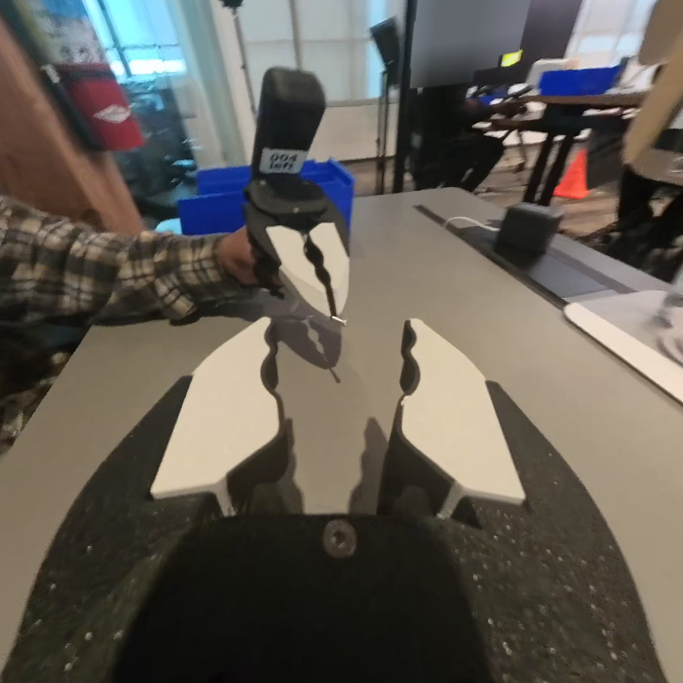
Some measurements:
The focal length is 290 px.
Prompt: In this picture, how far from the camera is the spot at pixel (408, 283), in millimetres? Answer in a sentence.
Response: The z-distance from the camera to the spot at pixel (408, 283) is 417 millimetres.

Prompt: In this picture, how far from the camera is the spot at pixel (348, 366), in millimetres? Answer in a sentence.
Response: From where the picture was taken, the spot at pixel (348, 366) is about 299 millimetres away.

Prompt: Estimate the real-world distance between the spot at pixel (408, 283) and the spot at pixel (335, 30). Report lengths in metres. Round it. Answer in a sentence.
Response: The vector from the spot at pixel (408, 283) to the spot at pixel (335, 30) has a length of 5.20 metres.

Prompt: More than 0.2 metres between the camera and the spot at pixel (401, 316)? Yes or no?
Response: Yes

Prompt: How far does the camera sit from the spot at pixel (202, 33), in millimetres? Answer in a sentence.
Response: The camera is separated from the spot at pixel (202, 33) by 3244 millimetres.

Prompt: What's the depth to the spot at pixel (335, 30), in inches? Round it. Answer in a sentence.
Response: Seen from the camera, the spot at pixel (335, 30) lies at a depth of 148 inches.

